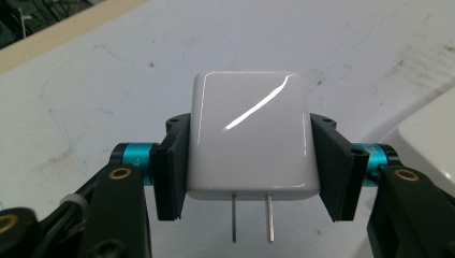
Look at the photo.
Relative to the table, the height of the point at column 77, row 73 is 0.0 cm.
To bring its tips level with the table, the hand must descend 5.6 cm.
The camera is 15.4 cm above the table.
